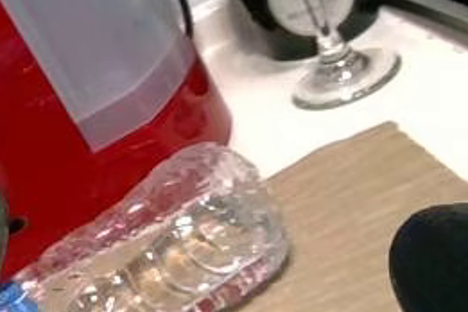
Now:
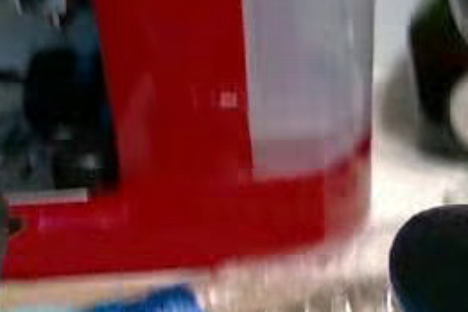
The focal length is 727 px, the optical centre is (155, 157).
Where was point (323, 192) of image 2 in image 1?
[160, 140]
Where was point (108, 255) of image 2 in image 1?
[4, 273]
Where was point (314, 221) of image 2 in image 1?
hidden
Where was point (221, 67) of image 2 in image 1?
[20, 72]
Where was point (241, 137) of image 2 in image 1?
[68, 124]
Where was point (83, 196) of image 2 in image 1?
out of view
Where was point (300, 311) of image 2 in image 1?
[135, 262]
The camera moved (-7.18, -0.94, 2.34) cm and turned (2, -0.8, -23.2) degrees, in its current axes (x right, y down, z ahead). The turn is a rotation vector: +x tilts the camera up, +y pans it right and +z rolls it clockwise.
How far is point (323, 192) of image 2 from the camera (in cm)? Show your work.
Match in image 1: (160, 140)
Lens distortion: small
With the camera's turn undone = (160, 140) rotated by (-2, 0.8, 23.2) degrees = (171, 170)
Disparity in x = 171 - 323 = -152 px
Pixels from centre = 171 - 155 = 16 px
Depth = (focal length * move right - pixels from centre * move ahead) / disparity = (727 * (-7.18) - 16 * 2.34) / (-152) = (-5219.86 - 37.44) / (-152) = -5257.3 / (-152) = 34.6 cm
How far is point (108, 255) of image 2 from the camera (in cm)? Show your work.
Match in image 1: (4, 273)
Lens distortion: small
With the camera's turn undone = (4, 273) rotated by (-2, 0.8, 23.2) degrees = (-25, 231)
Disparity in x = -25 - 108 = -133 px
Pixels from centre = -25 - 155 = -180 px
Depth = (focal length * move right - pixels from centre * move ahead) / disparity = (727 * (-7.18) - (-180) * 2.34) / (-133) = (-5219.86 - (-421.2)) / (-133) = -4798.66 / (-133) = 36.1 cm
